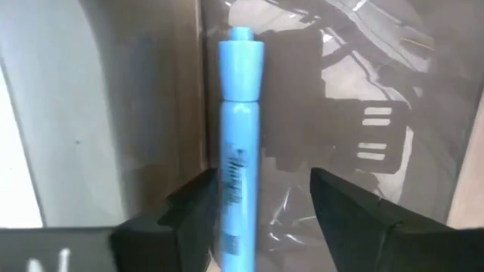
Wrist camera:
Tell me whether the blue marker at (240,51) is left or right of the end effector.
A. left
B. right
A. left
